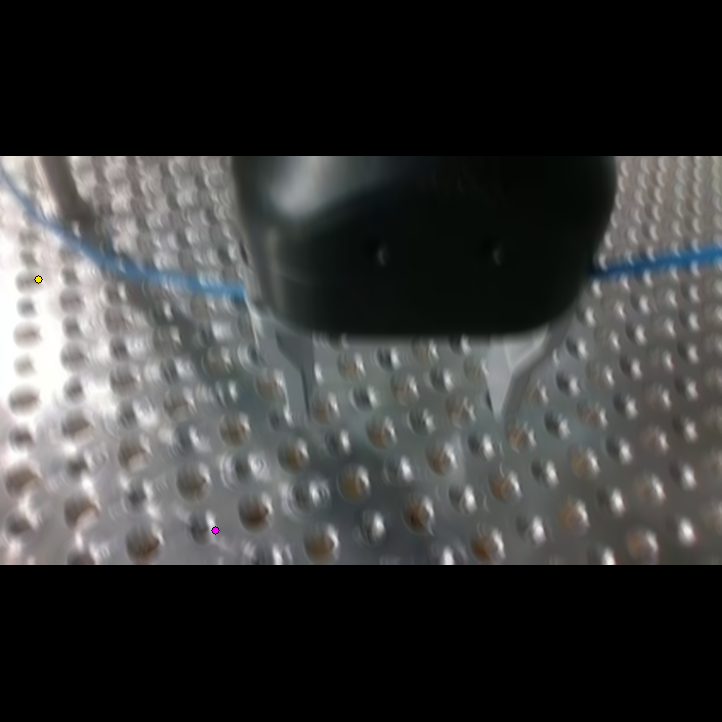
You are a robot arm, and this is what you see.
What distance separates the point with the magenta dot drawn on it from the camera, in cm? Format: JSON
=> {"result_cm": 13.8}
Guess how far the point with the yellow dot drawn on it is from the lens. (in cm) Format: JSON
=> {"result_cm": 19.2}
